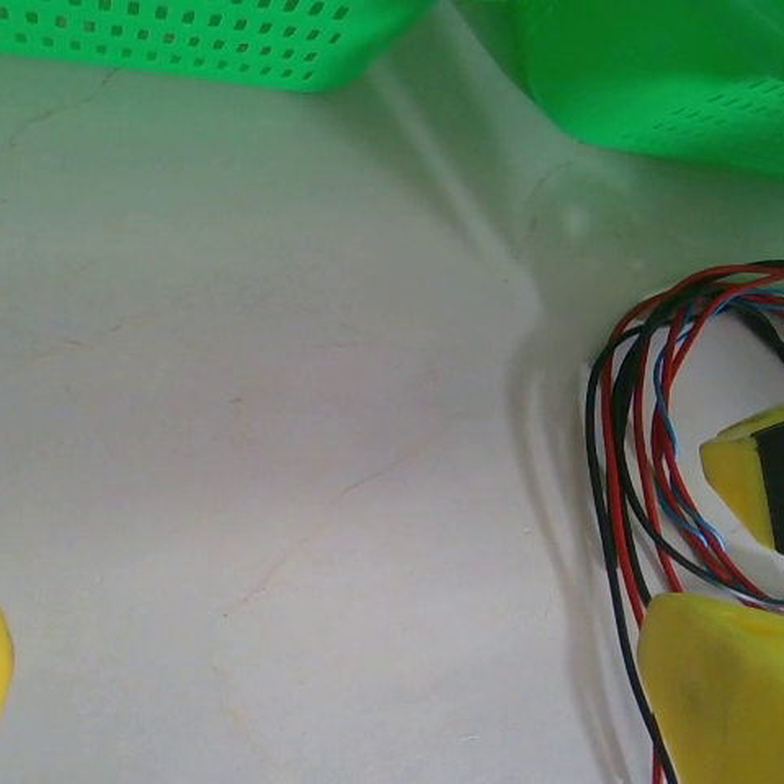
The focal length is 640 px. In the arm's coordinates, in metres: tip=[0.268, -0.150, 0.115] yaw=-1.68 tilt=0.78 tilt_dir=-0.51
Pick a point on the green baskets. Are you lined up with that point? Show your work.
Green baskets: pixel (116, 35)
Going straight down, the gripper lands at: (198, 596)
Gap right in the image ~ -0.035 m
Gap up in the image ~ 0.158 m
Image right, in the arm's axes = (cos(yaw), sin(yaw)) = (cos(-1.68), sin(-1.68)) = (-0.109, -0.994)
Image up, in the arm's axes = (-sin(yaw), cos(yaw)) = (0.994, -0.109)
Move = gap right * image right + gap up * image up = -0.035 * (-0.109, -0.994) + 0.158 * (0.994, -0.109) = (0.161, 0.018) m
Target = tip + move = (0.268, -0.150) + (0.161, 0.018) = (0.429, -0.132) m
Length of the move = sqrt(0.161**2 + 0.018**2) = 0.162 m
Lined up (within 0.02 m)? 0.162 >= 0.02, so no
